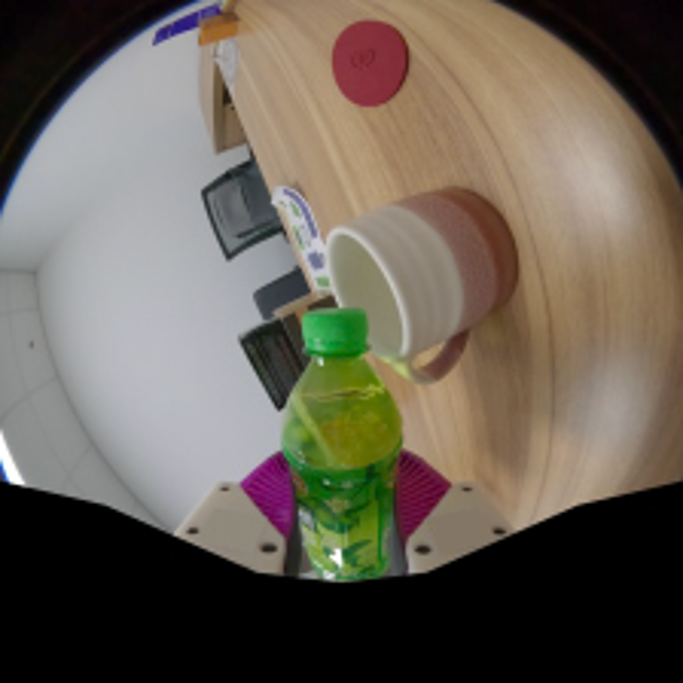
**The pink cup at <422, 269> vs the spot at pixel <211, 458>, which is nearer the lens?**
the pink cup at <422, 269>

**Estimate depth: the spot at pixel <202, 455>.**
155 centimeters

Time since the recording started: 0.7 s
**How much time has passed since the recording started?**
0.7 s

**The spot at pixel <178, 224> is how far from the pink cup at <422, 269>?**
170 centimeters

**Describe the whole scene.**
A gripper with purple fingers holds a green plastic bottle near a wooden table. A two-tone mug and a dark red, roundish flat item are on the table. Dark chairs and a plain pale wall can be seen in the background.

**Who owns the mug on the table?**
The photo doesn't show who owns the mug, so I can't tell.

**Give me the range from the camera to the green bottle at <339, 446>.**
10 centimeters

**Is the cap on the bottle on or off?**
It is on.

